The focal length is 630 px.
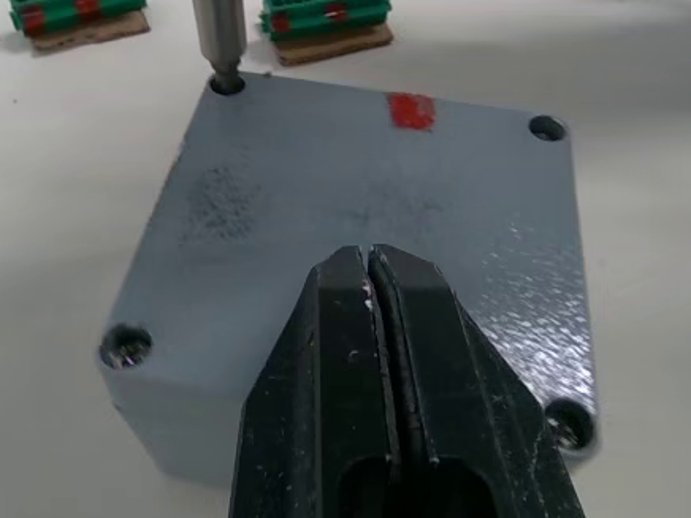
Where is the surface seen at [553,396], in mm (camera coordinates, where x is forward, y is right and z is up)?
(87, 28, -18)

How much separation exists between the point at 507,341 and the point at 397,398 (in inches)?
1.20

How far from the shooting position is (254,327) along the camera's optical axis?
92mm

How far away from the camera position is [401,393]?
0.223 ft

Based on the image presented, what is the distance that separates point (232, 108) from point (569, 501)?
0.298 feet

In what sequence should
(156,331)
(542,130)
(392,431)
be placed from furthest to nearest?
1. (542,130)
2. (156,331)
3. (392,431)

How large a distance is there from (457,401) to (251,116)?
0.247 feet

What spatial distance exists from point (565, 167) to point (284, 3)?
124 millimetres

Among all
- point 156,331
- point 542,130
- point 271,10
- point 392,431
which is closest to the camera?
point 392,431

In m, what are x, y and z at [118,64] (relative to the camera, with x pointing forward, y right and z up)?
(0.205, -0.078, 0.067)

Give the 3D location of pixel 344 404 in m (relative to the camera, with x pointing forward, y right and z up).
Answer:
(0.064, 0.000, -0.014)

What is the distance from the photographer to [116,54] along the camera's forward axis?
0.207 meters

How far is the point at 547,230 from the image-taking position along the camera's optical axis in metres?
0.112

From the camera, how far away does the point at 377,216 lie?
109 mm

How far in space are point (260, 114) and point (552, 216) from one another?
0.058 meters

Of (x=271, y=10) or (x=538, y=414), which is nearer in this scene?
(x=538, y=414)

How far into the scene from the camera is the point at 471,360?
0.074 metres

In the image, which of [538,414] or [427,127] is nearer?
[538,414]

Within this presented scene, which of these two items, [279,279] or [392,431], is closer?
[392,431]

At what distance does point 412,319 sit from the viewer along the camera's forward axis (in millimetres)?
81

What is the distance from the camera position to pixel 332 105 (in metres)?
0.124

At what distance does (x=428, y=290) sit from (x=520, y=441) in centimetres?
2.9

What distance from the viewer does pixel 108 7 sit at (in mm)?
205
